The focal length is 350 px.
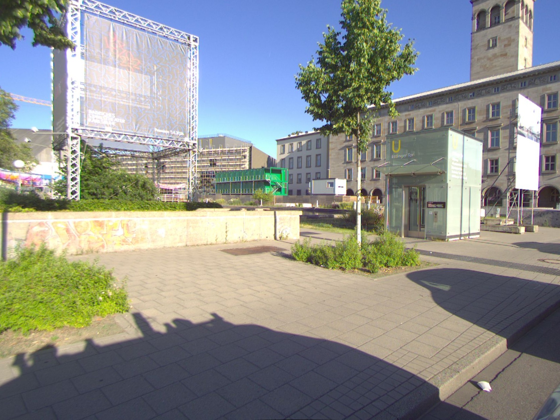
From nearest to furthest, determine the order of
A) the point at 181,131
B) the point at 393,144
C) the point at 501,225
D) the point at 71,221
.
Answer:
the point at 71,221 < the point at 393,144 < the point at 181,131 < the point at 501,225

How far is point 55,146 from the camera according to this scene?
1744 cm

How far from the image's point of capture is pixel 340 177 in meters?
62.5

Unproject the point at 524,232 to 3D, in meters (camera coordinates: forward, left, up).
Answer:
(16.97, -12.33, -1.10)

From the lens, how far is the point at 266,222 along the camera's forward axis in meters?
11.3

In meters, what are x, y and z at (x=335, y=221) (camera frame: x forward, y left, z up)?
(19.86, -3.20, -0.60)

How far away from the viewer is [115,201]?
1358cm

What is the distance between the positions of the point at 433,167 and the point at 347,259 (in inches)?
313

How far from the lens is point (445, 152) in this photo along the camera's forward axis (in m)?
13.0

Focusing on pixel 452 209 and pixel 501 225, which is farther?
pixel 501 225

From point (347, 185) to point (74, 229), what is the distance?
69.0m

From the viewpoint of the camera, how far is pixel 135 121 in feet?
49.3

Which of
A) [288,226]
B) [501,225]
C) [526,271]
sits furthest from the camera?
[501,225]

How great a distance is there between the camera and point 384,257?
7.46m

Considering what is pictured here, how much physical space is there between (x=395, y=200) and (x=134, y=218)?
34.4ft

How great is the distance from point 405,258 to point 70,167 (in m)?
14.4

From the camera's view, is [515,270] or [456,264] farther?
[456,264]

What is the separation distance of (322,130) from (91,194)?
38.5 ft

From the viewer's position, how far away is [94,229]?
8.19 metres

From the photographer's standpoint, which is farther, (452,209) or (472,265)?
(452,209)

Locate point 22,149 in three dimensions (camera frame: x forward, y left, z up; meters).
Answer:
(64.31, 45.87, 10.34)

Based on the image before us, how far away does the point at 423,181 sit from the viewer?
13750 mm

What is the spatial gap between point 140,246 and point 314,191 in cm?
5861
